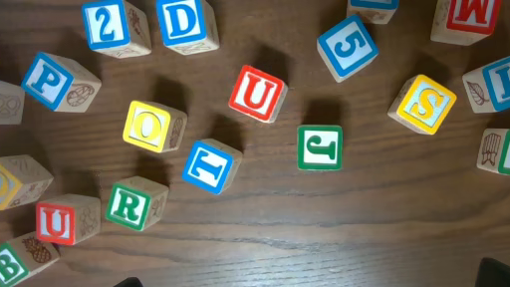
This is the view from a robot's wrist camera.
- If the photo were rotated a quarter turn clockwise, would the yellow-faced cube at x=156, y=123 end up nearer the bottom or top?
- Top.
- Knock the red-framed cube at x=260, y=90 into the yellow-faced cube at x=156, y=123: which way does the yellow-faced cube at x=156, y=123 go on camera, left or right?
- Left.
